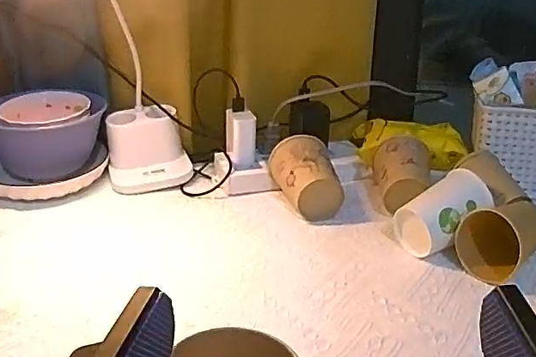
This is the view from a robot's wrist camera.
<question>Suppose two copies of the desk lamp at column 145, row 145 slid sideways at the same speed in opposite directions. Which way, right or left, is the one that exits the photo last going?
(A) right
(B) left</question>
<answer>A</answer>
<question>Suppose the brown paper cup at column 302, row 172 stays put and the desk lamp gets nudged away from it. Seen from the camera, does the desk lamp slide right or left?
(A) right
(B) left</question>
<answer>B</answer>
